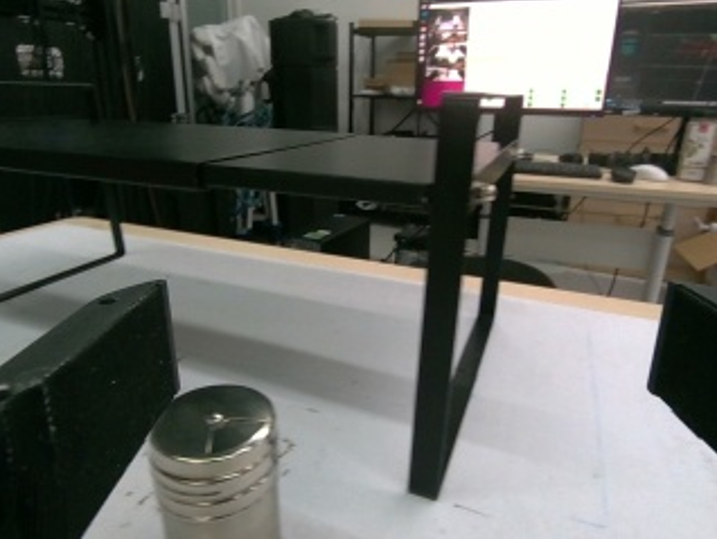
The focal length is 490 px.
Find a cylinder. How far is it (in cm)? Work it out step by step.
Position in the image: (215, 463)
Endpoints: (149, 461), (278, 461)
Apparent span = 278 - 149 = 129 px
Actual span: about 3.9 cm
Distance from the camera = focal length * actual span / apparent span = 490 * 3.9 / 129 = 14.8 cm
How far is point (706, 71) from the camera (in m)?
1.391
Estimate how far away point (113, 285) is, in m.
0.465
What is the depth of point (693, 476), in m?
0.246
